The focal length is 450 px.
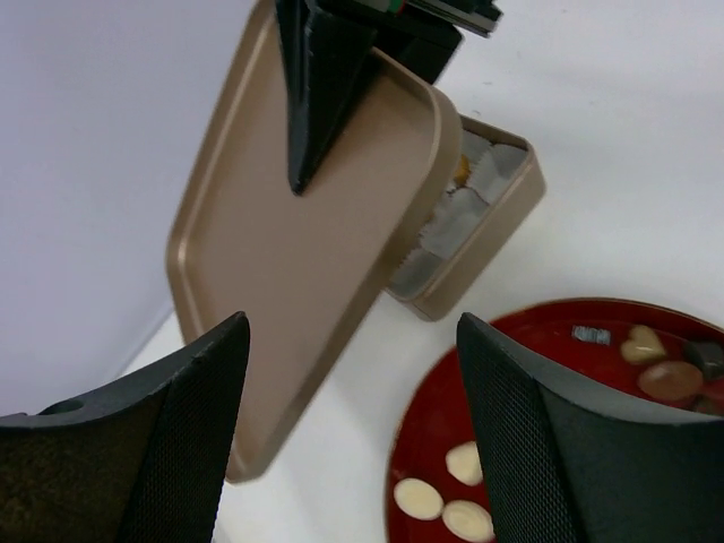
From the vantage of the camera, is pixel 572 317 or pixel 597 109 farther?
pixel 597 109

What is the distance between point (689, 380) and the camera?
0.291 meters

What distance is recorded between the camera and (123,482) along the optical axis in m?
0.070

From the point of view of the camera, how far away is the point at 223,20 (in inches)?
20.13

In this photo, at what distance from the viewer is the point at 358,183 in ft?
0.566

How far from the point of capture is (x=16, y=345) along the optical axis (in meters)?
0.572

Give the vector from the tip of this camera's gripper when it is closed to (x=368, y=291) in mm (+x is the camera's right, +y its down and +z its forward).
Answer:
(5, -12, 5)

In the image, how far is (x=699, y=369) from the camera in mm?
292

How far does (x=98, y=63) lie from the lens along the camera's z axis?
465mm

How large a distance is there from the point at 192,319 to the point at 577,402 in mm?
249

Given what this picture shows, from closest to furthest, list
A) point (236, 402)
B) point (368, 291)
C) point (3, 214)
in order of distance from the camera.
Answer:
point (236, 402) → point (368, 291) → point (3, 214)

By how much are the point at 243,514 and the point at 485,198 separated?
39.5cm

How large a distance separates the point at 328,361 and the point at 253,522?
0.356 m

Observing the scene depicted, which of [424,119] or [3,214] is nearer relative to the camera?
[424,119]

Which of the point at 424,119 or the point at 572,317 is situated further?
the point at 572,317

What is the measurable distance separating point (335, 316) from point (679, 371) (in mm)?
260

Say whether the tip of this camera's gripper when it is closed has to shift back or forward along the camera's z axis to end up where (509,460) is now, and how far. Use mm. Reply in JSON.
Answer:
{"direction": "back", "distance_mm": 47}

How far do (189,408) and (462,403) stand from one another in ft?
1.046

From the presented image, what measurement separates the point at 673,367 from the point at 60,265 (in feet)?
2.119

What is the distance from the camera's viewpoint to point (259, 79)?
0.251 meters

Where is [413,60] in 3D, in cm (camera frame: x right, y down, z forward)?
(1.9, -7.9, 16.4)

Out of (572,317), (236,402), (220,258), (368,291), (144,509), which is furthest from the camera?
(572,317)

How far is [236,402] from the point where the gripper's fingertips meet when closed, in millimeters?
43

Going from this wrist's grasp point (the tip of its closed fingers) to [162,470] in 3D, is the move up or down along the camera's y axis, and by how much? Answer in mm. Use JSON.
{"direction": "down", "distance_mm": 19}

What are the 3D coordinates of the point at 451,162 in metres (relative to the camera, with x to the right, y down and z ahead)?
(0.028, -0.035, 0.139)

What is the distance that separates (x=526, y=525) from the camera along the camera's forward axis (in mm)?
92

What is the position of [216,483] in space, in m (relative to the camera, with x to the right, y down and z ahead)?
(-0.038, 0.055, 0.115)
